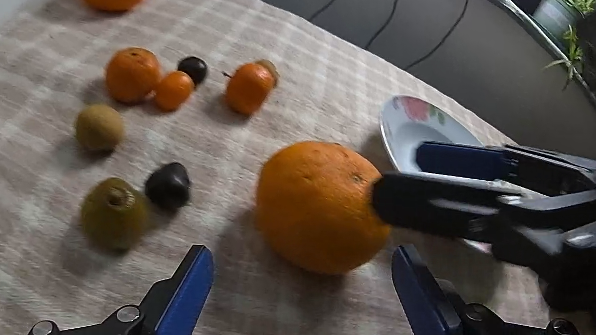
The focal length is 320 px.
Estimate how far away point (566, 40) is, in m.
0.47
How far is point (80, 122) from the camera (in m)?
0.14
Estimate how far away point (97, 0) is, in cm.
22.2
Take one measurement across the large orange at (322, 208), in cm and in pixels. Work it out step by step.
Physical span ~ 6.5 cm
Opposite edges: (319, 273), (327, 142)
Span in pixels = sqrt((327 - 319)**2 + (273 - 142)**2) = 131 px
